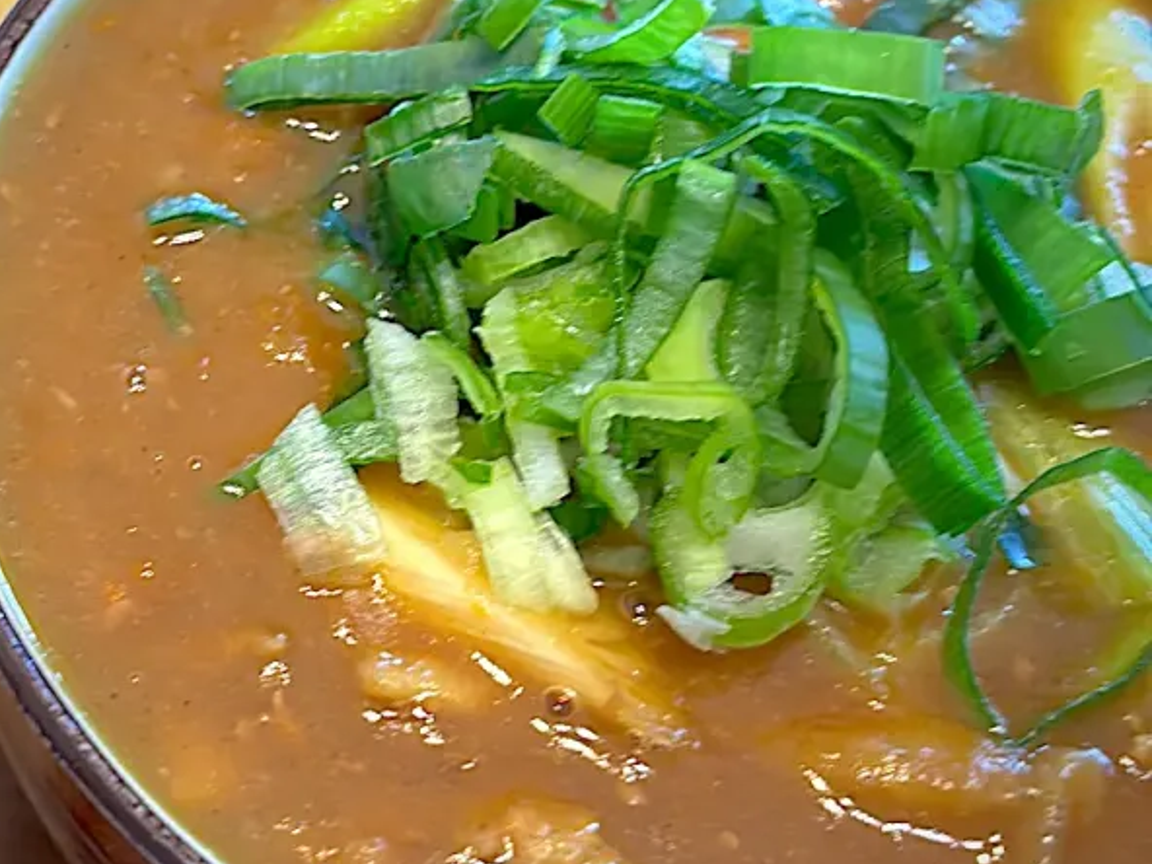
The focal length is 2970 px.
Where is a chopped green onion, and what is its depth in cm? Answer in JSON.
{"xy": [353, 76], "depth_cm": 31.1}
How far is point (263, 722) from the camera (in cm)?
27.6
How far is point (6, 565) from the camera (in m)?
0.284
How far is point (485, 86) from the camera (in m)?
0.299
